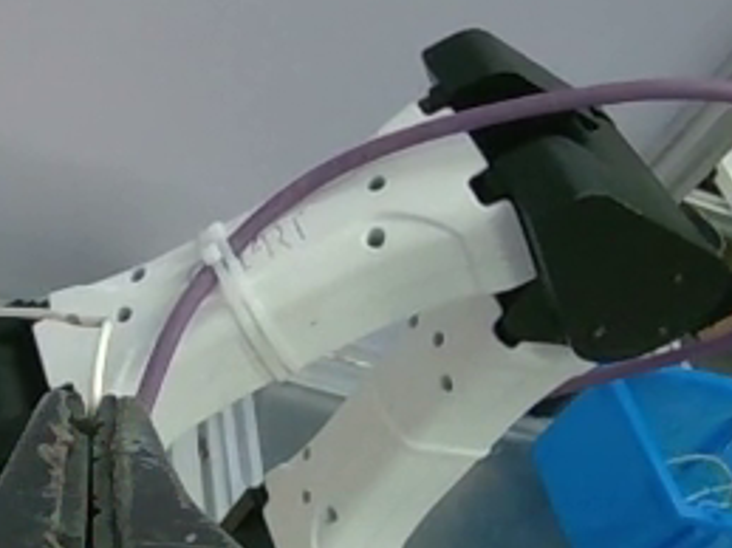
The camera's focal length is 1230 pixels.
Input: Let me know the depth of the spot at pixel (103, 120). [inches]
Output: 32.5
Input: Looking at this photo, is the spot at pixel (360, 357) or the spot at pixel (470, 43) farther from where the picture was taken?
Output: spot at pixel (360, 357)
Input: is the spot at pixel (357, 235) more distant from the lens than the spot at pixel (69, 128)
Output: No.
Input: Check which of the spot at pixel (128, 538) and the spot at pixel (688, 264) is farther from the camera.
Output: spot at pixel (688, 264)
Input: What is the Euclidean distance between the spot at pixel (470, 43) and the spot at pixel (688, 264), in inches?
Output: 4.4
